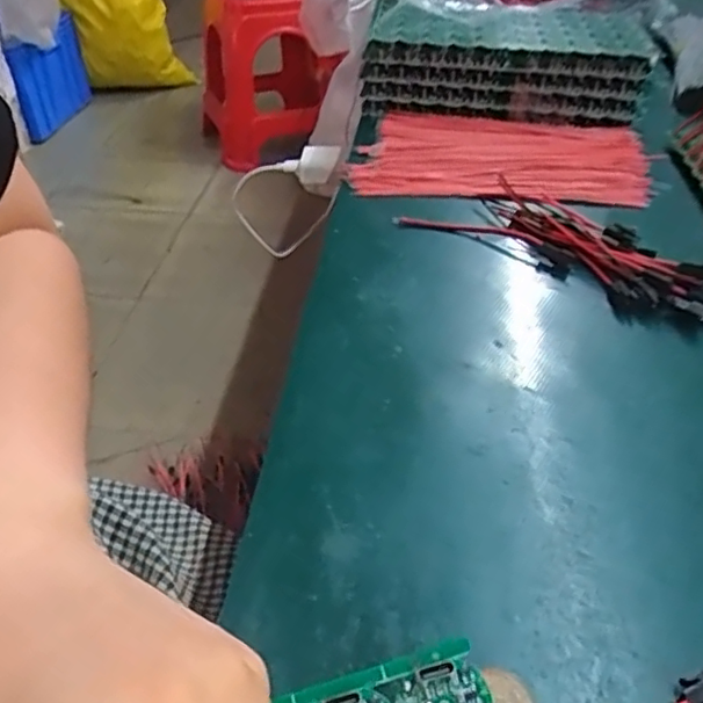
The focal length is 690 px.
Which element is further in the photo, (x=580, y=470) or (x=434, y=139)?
(x=434, y=139)

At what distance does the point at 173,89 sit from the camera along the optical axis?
2.273 metres

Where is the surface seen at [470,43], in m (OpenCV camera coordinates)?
(0.082, -0.212, 0.474)

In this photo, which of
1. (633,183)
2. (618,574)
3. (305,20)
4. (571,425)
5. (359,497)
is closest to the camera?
(618,574)

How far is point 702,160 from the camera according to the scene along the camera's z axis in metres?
0.444

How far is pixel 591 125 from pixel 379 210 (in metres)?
0.201

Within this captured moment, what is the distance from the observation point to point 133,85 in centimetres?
235.4

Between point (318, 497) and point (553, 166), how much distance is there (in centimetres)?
28.5

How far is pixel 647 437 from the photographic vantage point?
0.865 feet

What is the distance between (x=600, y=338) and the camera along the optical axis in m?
0.316

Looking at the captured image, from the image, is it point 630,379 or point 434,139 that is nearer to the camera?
point 630,379

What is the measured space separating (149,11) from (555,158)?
82.00 inches

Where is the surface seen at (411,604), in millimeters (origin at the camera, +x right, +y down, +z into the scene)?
(19, 79, 213)

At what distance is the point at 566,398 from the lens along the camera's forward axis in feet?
0.928

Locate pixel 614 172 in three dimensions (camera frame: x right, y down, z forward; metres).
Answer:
(0.164, -0.112, 0.430)

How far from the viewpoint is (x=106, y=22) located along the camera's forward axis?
2.134 metres

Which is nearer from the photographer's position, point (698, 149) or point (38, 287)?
point (38, 287)

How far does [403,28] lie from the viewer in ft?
1.590

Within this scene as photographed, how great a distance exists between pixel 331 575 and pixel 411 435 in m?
0.067

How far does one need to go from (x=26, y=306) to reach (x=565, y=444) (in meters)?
0.205

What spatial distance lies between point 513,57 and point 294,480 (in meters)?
0.369

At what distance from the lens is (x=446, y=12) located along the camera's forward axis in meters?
0.521

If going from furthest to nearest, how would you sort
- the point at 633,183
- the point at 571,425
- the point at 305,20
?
the point at 305,20
the point at 633,183
the point at 571,425
